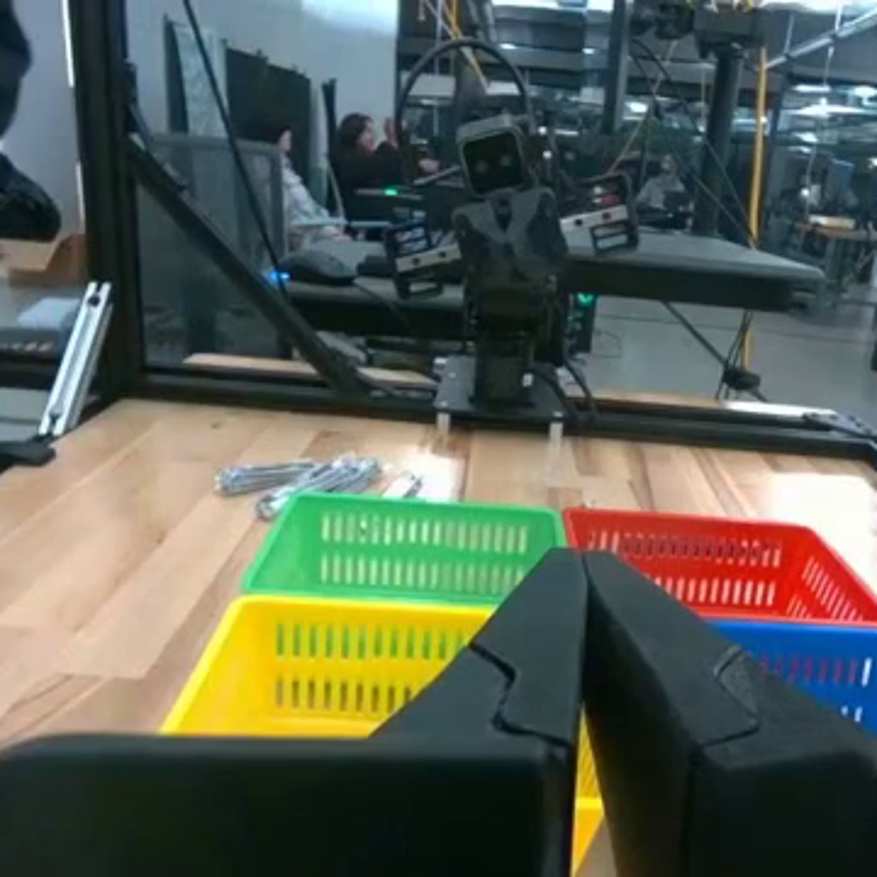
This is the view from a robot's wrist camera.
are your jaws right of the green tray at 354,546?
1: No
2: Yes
2
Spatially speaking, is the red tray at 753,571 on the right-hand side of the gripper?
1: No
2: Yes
2
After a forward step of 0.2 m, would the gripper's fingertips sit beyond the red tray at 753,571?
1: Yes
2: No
2
